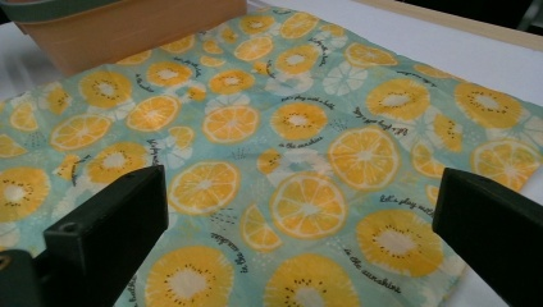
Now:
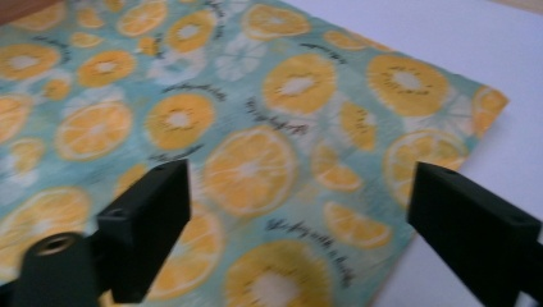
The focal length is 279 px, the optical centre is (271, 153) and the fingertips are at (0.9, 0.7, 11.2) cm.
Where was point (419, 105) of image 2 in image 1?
[499, 120]
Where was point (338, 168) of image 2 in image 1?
[433, 162]
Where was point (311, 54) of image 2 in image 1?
[407, 78]
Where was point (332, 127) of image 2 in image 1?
[427, 131]
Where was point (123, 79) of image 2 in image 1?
[246, 90]
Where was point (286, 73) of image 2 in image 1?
[386, 91]
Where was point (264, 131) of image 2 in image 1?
[374, 129]
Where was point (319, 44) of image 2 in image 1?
[412, 72]
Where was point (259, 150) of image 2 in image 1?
[371, 143]
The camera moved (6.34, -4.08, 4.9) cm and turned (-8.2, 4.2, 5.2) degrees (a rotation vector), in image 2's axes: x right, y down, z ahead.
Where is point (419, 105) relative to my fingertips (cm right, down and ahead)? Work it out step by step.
In image 1: (499, 120)
Lens distortion: small
Corrected for the turn = (499, 120) rotated by (8.2, -4.2, -5.2) degrees = (468, 62)
Parallax in x = 468 − 419 = 49 px
Pixels from centre = 468 − 271 = 197 px
Depth = (focal length × move right − pixels from centre × move ahead) ÷ parallax = (279 × 6.34 − 197 × 4.9) ÷ 49 = (1768.86 − 965.3) ÷ 49 = 803.56 ÷ 49 = 16.4 cm
Right of the camera = (x − centre x) × depth ÷ focal length = (419 − 271) × 16.4 ÷ 279 = 8.7 cm
Down from the camera = (y − centre y) × depth ÷ focal length = (105 − 153) × 16.4 ÷ 279 = -2.8 cm
From the fingertips = (right, down, depth) − fingertips = (8.7, -2.8, 16.4) − (0.9, 0.7, 11.2) = (7.8, -3.5, 5.2) cm
Between the fingers? no
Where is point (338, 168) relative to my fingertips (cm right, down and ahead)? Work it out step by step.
In image 1: (433, 162)
Lens distortion: small
Corrected for the turn = (433, 162) rotated by (8.2, -4.2, -5.2) degrees = (406, 109)
Parallax in x = 406 − 338 = 68 px
Pixels from centre = 406 − 271 = 135 px
Depth = (focal length × move right − pixels from centre × move ahead) ÷ parallax = (279 × 6.34 − 135 × 4.9) ÷ 68 = (1768.86 − 661.5) ÷ 68 = 1107.36 ÷ 68 = 16.3 cm
Right of the camera = (x − centre x) × depth ÷ focal length = (338 − 271) × 16.3 ÷ 279 = 3.9 cm
Down from the camera = (y − centre y) × depth ÷ focal length = (168 − 153) × 16.3 ÷ 279 = 0.9 cm
From the fingertips = (right, down, depth) − fingertips = (3.9, 0.9, 16.3) − (0.9, 0.7, 11.2) = (3.0, 0.2, 5.1) cm
Between the fingers? no
